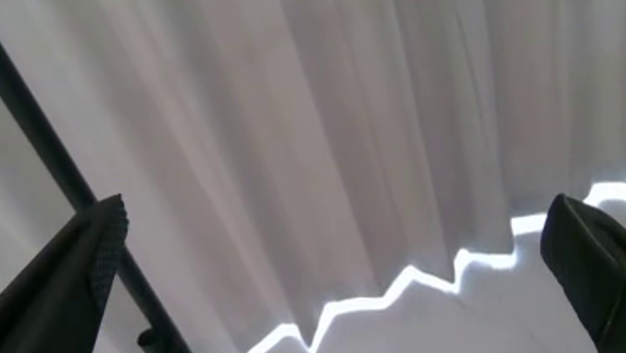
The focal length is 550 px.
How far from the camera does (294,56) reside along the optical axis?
43.75 inches

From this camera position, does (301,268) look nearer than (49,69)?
No

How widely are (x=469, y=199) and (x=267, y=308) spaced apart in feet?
1.96

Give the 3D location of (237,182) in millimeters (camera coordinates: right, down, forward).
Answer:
(-171, 17, 1210)

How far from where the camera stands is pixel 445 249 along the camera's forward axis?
1.42 meters

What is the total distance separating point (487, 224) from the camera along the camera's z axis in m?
1.45

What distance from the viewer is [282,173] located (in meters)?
1.24

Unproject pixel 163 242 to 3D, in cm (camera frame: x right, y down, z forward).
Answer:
(-34.6, 15.5, 123.0)

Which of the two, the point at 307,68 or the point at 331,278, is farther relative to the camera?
the point at 331,278

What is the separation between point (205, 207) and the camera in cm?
122.6

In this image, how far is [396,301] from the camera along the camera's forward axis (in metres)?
1.45

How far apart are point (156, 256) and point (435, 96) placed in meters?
0.73

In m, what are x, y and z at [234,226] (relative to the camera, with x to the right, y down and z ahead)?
(-0.188, 0.119, 1.267)

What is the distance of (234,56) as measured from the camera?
1081 millimetres

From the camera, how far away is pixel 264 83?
1.12m

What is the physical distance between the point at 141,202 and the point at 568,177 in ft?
3.61

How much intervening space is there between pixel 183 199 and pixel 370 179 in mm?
436

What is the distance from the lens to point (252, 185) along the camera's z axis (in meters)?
1.23

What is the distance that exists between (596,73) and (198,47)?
0.93m

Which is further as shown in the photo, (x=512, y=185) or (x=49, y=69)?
(x=512, y=185)

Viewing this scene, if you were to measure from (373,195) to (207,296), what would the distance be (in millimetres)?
484
